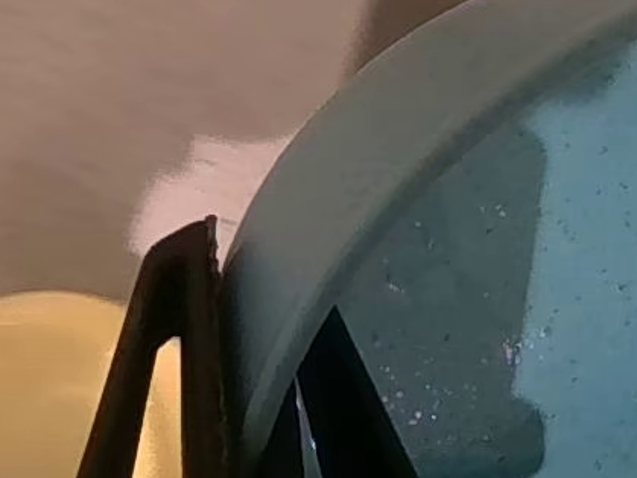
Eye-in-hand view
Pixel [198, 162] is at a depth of three hundred sixty-six millimetres.
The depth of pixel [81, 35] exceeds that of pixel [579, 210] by one hundred eighty-seven millimetres.
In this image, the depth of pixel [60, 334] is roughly three hundred one millimetres.
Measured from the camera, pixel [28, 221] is three hundred thirty-six millimetres away.
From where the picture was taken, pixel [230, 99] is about three hundred seventy-two millimetres away.
